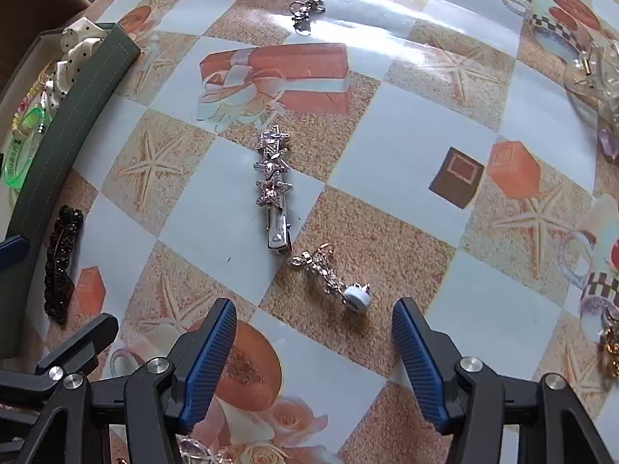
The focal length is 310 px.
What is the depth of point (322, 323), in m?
0.129
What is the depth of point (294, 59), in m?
0.160
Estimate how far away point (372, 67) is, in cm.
15.1
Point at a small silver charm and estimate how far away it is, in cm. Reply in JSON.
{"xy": [353, 295], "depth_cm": 11.9}
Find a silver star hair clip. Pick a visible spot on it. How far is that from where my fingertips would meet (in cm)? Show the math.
Where the fingertips would meet: at (315, 312), depth ≈ 12.9 cm
Silver star hair clip: at (272, 165), depth ≈ 13.9 cm
Ahead = object depth - fingertip depth = 13.9 - 12.9 = 1.0 cm
Right of the fingertips ≈ -2.0 cm
Down from the fingertips ≈ -6.4 cm
Total distance = sqrt(ahead^2 + right^2 + down^2) = sqrt(1.0^2 + (-2.0)^2 + (-6.4)^2) = 6.8 cm
